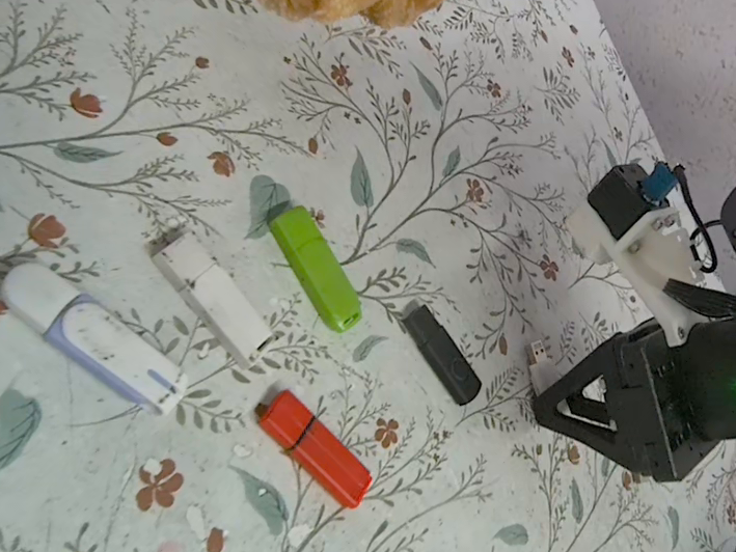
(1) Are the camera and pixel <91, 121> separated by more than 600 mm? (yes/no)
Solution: no
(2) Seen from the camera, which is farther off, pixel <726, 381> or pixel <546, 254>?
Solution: pixel <546, 254>
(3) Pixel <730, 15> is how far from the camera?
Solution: approx. 625 mm
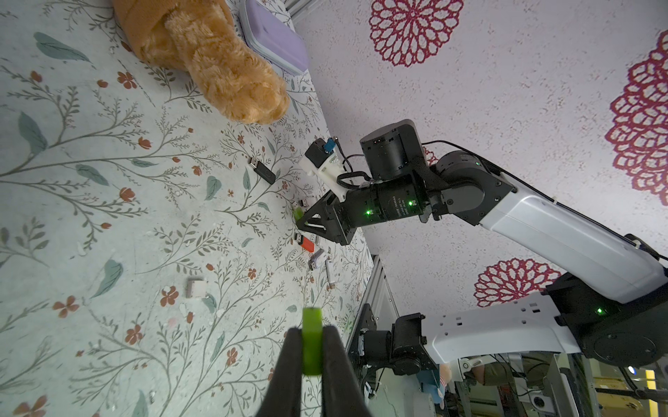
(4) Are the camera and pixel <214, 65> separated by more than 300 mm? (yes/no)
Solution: no
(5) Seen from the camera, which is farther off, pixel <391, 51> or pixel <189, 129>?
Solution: pixel <391, 51>
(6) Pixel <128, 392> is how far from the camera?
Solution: approx. 183 mm
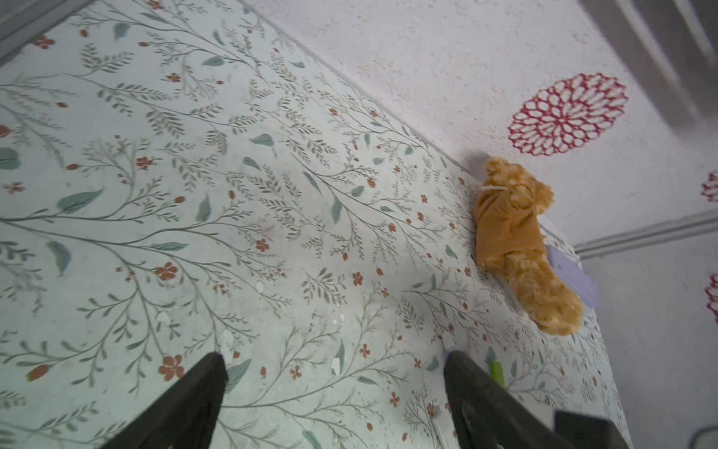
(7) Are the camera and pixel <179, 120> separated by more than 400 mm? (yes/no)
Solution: no
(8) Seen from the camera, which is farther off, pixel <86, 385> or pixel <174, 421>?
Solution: pixel <86, 385>
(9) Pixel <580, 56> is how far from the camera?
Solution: approx. 395 mm
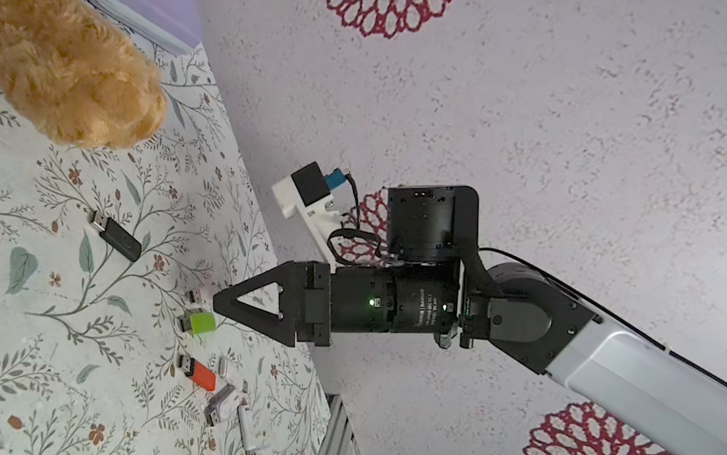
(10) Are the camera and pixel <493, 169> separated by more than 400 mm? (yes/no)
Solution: yes
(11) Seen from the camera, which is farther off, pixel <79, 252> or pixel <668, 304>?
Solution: pixel <668, 304>
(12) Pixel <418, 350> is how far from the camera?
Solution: approx. 781 mm
